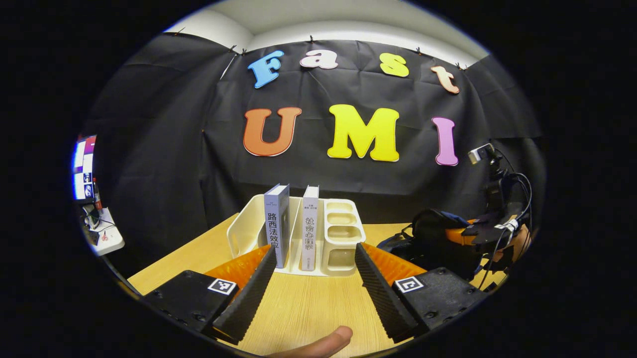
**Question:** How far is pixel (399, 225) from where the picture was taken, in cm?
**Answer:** I'd estimate 66.2 centimetres.

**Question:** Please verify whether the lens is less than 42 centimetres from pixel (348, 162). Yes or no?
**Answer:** no

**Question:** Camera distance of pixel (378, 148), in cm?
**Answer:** The depth is 68.2 centimetres.

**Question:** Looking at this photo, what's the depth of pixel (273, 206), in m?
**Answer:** The depth is 0.335 metres.

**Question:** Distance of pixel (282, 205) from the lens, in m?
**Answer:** Roughly 0.388 metres from the viewpoint.

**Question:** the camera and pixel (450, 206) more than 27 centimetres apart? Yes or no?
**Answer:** yes

